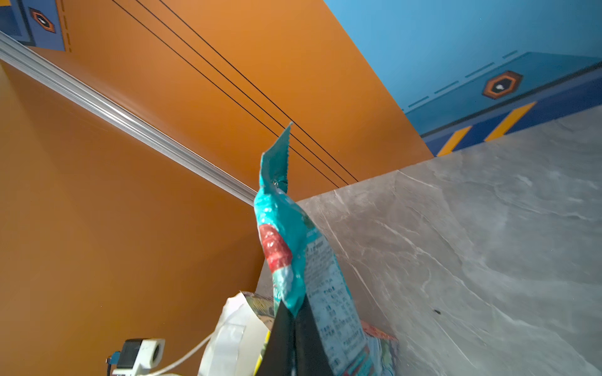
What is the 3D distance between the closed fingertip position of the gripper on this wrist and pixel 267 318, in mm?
197

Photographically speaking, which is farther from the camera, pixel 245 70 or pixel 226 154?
pixel 226 154

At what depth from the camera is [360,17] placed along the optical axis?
30.9 centimetres

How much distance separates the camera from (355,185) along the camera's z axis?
63.1 cm

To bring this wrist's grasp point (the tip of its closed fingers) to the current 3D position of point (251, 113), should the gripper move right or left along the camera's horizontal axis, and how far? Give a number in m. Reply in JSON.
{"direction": "left", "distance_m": 0.104}

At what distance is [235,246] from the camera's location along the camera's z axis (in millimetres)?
787

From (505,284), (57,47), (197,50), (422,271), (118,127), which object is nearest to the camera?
(505,284)

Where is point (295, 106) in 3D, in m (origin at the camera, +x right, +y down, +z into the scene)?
(0.002, -0.158, 0.471)

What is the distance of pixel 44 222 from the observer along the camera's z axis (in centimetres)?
51.0

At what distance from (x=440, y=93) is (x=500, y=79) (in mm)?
77

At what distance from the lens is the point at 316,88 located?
0.422 m

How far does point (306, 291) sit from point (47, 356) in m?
0.747

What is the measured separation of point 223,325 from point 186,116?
502 mm

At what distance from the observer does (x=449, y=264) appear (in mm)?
363

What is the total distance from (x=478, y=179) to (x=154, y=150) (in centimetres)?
86.0

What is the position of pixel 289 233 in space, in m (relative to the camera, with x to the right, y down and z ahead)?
(-0.002, 0.019, 0.085)

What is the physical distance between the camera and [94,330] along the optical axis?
520mm

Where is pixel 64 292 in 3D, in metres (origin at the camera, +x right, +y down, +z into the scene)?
(-0.548, 0.248, 0.504)

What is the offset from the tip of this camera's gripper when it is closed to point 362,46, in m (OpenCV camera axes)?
(0.111, -0.255, 0.246)

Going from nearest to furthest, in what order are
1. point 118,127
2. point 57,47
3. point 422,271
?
point 422,271 → point 57,47 → point 118,127

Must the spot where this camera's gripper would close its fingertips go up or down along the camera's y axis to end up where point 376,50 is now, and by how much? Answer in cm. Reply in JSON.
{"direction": "up", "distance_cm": 24.9}

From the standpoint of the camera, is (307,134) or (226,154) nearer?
(307,134)

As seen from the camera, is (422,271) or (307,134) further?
(307,134)

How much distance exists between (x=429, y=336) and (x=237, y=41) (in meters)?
0.572

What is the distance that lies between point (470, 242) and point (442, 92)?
0.798ft

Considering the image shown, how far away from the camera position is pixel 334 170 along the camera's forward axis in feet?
2.017

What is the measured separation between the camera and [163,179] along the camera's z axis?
69.0 cm
